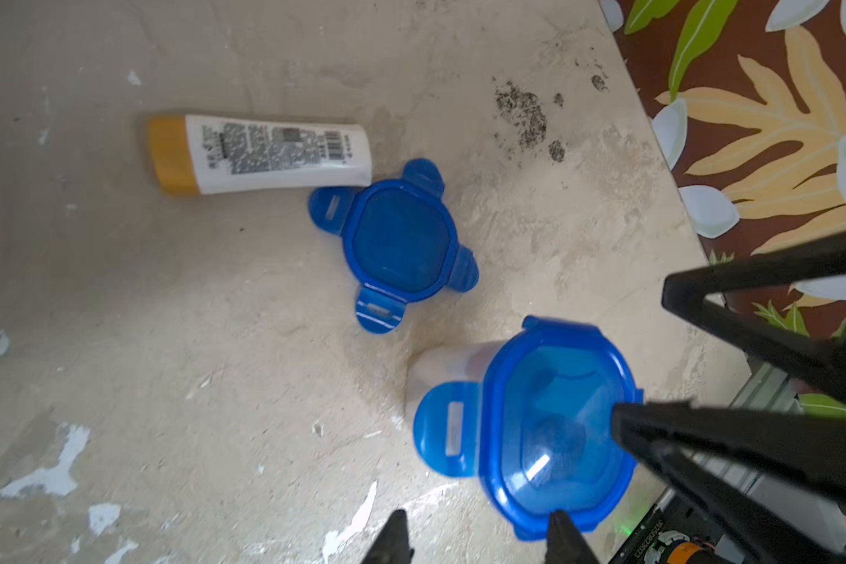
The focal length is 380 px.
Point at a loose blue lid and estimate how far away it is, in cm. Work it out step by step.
Position in the image: (397, 244)
Endpoints: (347, 263), (451, 216)
Apparent size = √((451 - 347)² + (263 - 216)²) = 114 px
True size ≈ 8.6 cm
Depth = focal length × true size / apparent size = 380 × 8.6 / 114 = 28.7 cm
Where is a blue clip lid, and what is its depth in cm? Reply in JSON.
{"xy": [555, 418], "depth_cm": 15.7}
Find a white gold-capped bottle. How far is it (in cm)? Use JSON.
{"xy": [258, 154], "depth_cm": 22.5}
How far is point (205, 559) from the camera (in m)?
0.222
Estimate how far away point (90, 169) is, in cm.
21.1
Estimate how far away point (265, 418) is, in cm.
24.0
